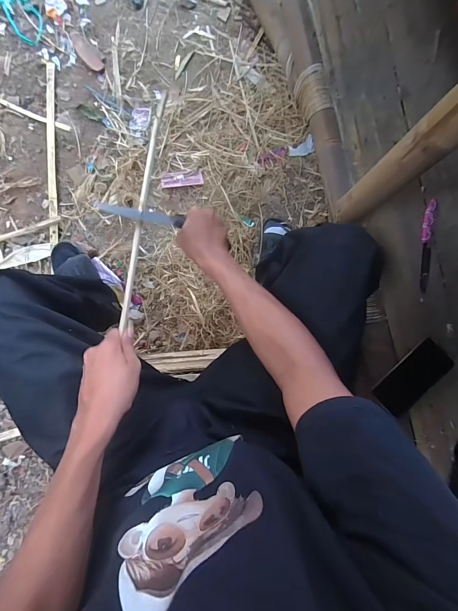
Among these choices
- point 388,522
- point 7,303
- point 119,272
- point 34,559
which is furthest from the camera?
point 119,272

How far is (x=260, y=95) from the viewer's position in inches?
35.41

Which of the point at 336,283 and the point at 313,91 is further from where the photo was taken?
the point at 313,91

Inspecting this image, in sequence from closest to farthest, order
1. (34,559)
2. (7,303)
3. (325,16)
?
1. (34,559)
2. (7,303)
3. (325,16)

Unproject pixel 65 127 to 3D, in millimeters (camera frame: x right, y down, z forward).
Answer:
(-498, -543, 902)

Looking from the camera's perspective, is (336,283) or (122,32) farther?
(122,32)

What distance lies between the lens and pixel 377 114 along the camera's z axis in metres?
0.635

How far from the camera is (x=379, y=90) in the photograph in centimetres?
64.6

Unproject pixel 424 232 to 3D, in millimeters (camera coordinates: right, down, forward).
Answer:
(406, -151, 614)

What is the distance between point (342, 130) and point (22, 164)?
0.917m

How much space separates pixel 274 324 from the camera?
37.6cm

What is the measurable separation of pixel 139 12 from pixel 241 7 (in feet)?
1.046

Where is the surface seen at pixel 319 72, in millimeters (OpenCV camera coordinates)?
(196, -506, 643)

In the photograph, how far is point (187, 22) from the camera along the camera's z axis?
3.053 ft

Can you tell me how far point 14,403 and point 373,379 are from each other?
62.2cm

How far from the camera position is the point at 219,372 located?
0.513 m

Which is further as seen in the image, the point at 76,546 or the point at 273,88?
the point at 273,88

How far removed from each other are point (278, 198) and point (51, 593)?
35.96 inches

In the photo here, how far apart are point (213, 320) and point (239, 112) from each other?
64.1cm

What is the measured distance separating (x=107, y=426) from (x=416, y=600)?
295 millimetres

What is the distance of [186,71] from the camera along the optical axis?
0.924 metres

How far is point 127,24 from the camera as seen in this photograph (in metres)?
0.911

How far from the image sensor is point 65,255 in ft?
2.690
